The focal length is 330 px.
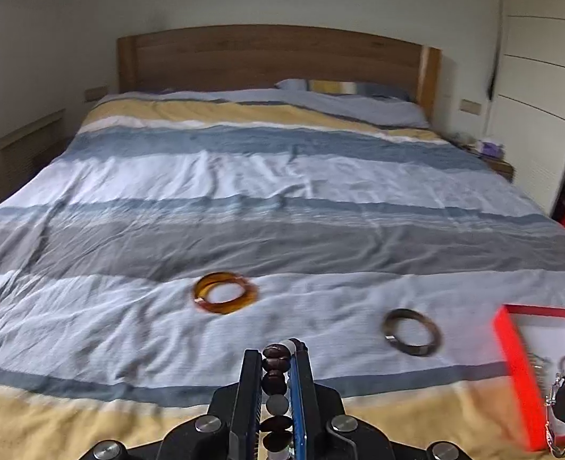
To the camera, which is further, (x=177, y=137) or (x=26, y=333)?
(x=177, y=137)

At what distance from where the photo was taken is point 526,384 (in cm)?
26.8

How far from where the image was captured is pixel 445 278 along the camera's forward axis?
1.559 ft

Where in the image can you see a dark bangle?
[411, 333]

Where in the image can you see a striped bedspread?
[214, 190]

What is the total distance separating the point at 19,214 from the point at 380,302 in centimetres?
77.4

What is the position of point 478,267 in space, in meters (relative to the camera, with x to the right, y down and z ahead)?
(0.346, 0.054, 0.504)

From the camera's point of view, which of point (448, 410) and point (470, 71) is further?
point (470, 71)

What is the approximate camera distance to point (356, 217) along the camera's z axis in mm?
637

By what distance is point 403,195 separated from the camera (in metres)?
0.760

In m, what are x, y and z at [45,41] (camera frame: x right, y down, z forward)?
(-1.364, -1.190, 1.323)

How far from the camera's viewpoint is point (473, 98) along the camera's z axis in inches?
71.21

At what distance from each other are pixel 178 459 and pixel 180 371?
277mm

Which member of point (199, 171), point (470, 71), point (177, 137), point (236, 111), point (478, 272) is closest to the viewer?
point (478, 272)

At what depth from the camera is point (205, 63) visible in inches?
63.76

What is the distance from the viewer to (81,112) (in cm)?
171.6

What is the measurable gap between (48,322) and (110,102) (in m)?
1.329

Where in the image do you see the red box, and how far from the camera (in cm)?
(514, 366), 30.5 cm

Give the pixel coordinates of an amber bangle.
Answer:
(225, 292)

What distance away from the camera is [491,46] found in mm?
1616

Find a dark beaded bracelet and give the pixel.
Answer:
(275,408)

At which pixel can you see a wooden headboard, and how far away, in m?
[268, 56], 1.627 m

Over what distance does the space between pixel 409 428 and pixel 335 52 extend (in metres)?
1.824
